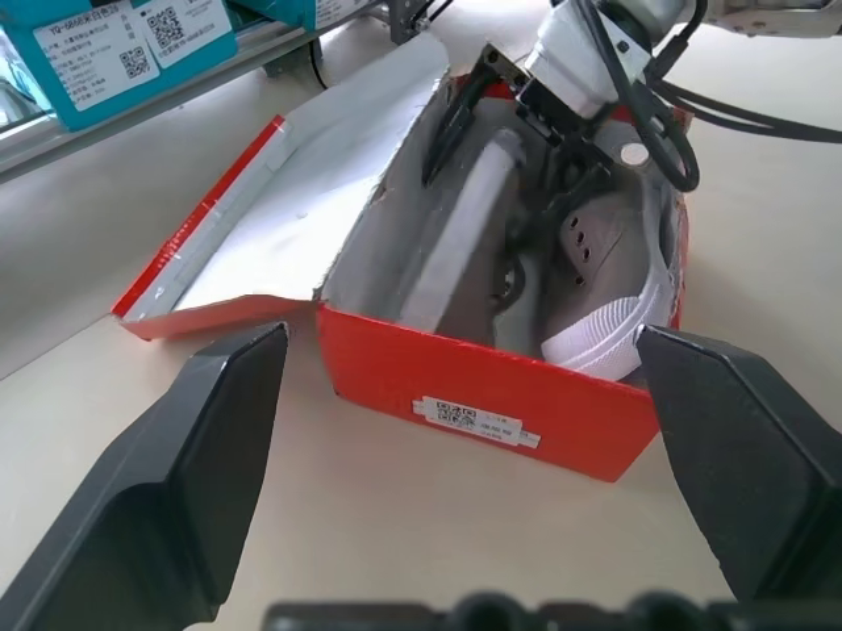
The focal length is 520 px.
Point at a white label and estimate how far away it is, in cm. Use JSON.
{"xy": [98, 53], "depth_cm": 31.2}
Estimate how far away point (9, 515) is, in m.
0.253
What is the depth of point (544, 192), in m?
0.299
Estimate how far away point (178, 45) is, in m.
0.344
